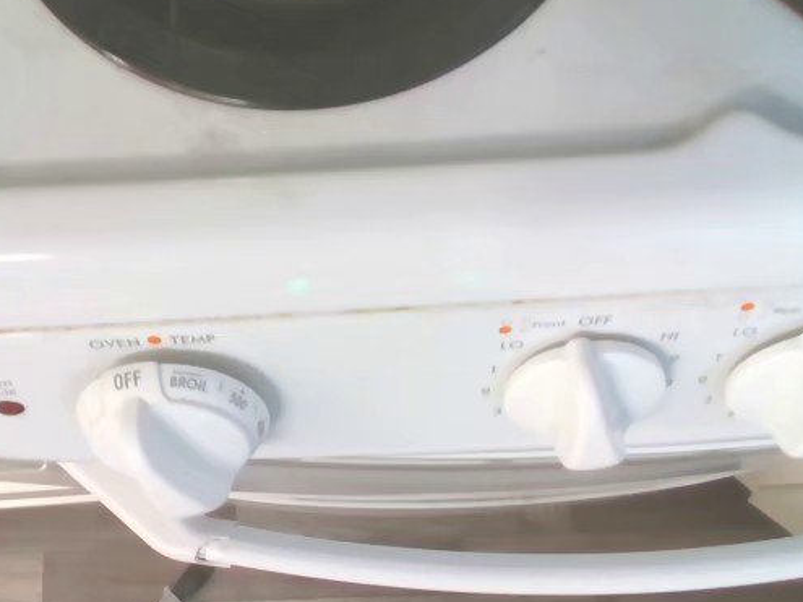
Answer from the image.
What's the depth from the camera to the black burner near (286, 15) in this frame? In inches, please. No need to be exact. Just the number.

11

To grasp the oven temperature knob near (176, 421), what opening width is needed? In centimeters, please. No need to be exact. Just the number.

5

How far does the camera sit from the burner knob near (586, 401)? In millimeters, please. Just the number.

290

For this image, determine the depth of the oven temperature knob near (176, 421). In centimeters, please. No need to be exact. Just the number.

29

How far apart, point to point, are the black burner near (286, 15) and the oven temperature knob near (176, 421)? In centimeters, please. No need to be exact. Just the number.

12

